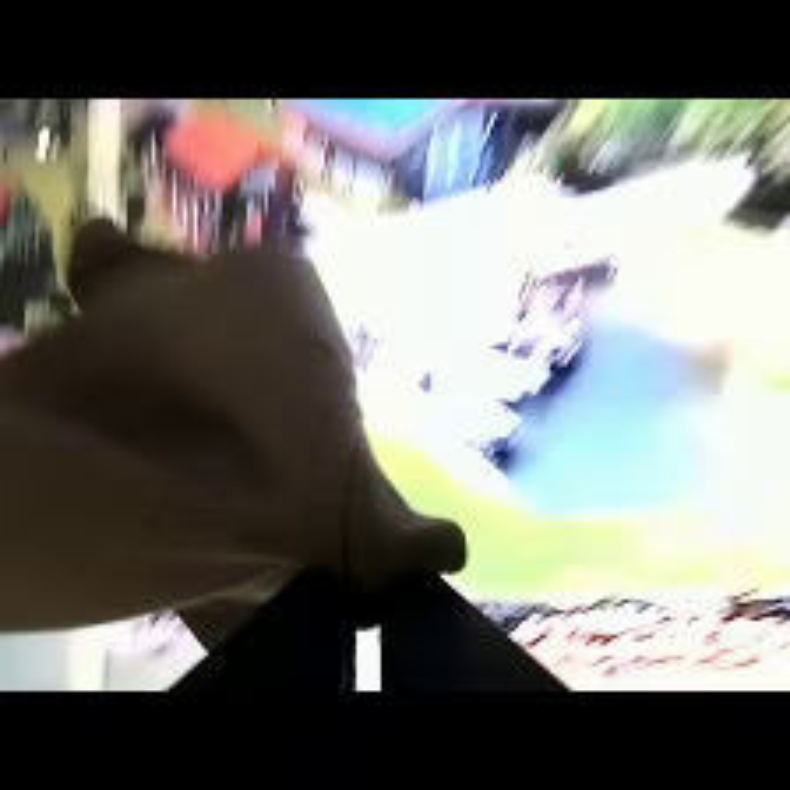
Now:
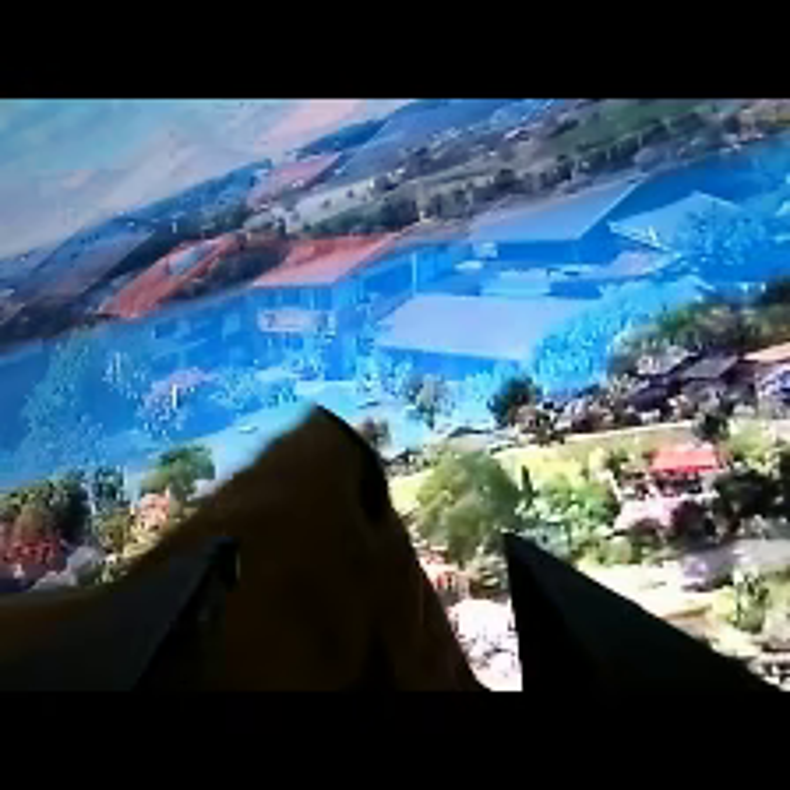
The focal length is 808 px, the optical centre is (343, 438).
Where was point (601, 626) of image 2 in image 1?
on the gripper
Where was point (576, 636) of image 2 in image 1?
on the gripper
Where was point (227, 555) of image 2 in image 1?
on the gripper
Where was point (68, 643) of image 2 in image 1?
on the gripper
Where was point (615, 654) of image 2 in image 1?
on the gripper
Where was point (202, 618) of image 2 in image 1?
on the gripper
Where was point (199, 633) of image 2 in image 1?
on the gripper
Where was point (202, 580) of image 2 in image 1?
on the gripper
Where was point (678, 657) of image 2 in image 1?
on the gripper
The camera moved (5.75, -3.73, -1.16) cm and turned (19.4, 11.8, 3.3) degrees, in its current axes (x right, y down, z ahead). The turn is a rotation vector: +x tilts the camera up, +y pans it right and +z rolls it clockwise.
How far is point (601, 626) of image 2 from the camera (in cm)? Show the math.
In image 1: it moves with the camera, so can't triangulate
Estimated depth ≈ 11.9 cm
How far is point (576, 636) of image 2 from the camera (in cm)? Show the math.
In image 1: it moves with the camera, so can't triangulate
Estimated depth ≈ 12.2 cm
